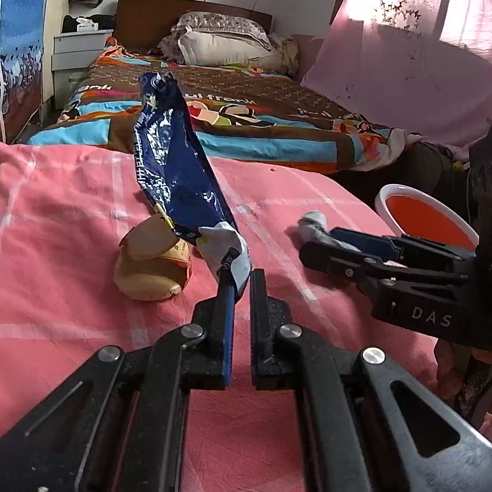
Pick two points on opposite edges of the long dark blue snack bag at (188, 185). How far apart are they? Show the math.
Actual span ≈ 3.6 cm
Edges: (150, 202), (214, 175)
Span in pixels = √((214 − 150)² + (202 − 175)²) = 69 px
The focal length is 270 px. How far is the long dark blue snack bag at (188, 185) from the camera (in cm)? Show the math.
Depth = focal length × actual span / span in pixels = 270 × 3.6 / 69 = 14.1 cm
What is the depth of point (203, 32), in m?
1.580
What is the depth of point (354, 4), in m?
1.215
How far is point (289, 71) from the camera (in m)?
1.913
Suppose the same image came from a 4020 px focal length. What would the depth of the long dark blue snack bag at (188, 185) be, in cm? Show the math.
Depth = focal length × actual span / span in pixels = 4020 × 3.6 / 69 = 209.7 cm
